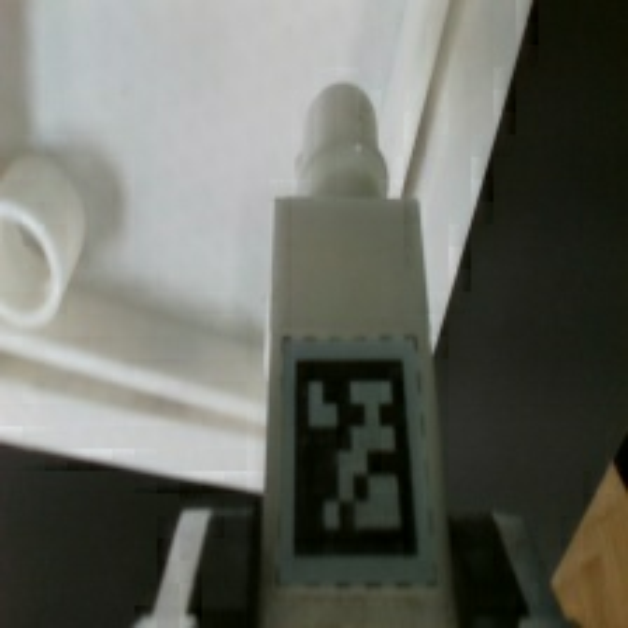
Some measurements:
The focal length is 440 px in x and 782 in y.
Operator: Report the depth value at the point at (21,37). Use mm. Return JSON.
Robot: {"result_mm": 168}
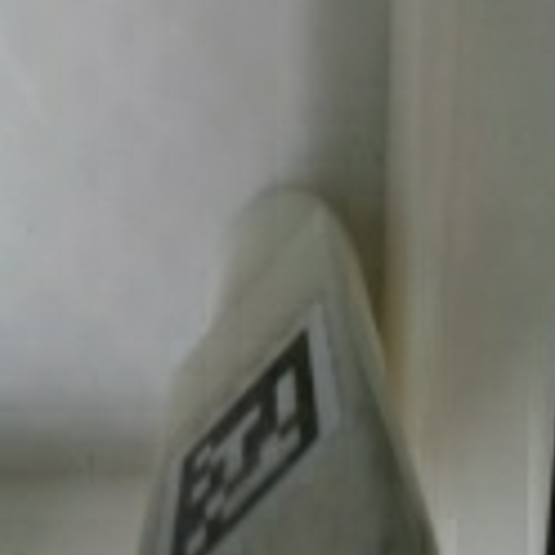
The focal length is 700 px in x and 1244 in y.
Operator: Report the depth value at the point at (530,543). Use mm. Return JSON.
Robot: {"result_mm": 127}
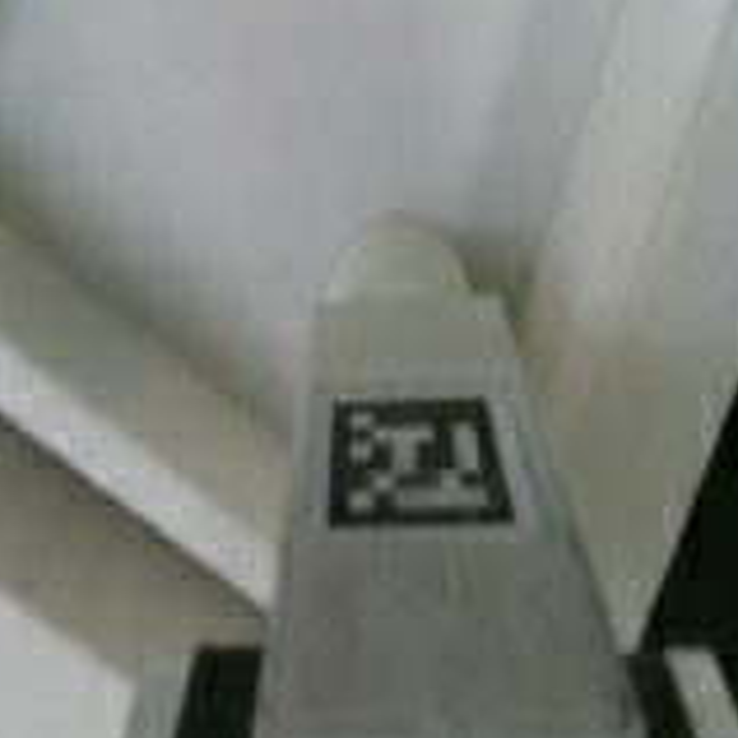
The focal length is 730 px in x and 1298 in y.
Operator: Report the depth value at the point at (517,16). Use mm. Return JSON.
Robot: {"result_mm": 134}
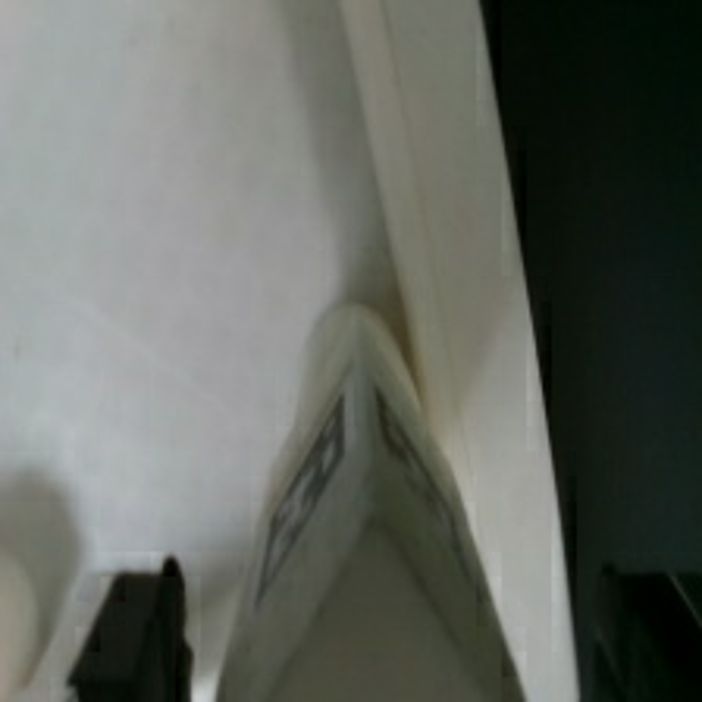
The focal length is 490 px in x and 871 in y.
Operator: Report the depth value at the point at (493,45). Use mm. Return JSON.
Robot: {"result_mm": 139}
